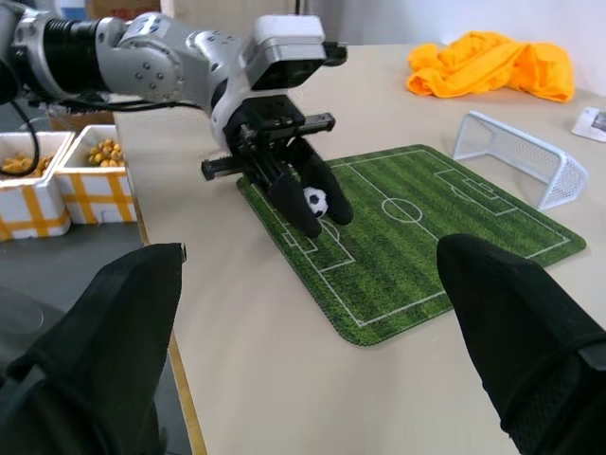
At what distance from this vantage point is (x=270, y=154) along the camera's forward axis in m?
0.265

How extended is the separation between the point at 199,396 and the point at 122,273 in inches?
5.23

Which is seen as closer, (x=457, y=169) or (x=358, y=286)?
(x=358, y=286)

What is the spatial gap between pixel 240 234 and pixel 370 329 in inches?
4.78

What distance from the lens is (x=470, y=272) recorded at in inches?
3.34

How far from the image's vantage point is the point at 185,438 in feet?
0.671

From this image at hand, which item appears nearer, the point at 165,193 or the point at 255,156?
the point at 255,156

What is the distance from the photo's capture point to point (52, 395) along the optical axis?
5.5 cm

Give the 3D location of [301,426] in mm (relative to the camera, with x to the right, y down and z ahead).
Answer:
(1, 94, 173)

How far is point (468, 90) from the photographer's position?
0.616 m

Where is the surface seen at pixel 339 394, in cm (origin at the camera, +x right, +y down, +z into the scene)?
(2.0, 8.5, 18.7)

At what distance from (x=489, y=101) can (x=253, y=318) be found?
22.73 inches

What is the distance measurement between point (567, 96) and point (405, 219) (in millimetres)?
535

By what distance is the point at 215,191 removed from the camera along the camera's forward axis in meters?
0.331

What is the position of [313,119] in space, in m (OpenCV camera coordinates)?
(0.012, -0.080, 0.289)

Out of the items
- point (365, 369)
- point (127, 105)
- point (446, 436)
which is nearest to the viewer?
point (446, 436)

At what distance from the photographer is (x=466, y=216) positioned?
1.060ft

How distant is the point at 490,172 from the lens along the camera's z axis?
1.303ft

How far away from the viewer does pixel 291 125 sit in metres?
0.270

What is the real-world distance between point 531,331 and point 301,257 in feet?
0.675

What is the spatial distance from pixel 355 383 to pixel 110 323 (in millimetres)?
157

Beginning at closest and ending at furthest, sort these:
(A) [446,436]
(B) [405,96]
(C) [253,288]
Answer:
(A) [446,436], (C) [253,288], (B) [405,96]

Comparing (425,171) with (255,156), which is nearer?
(255,156)
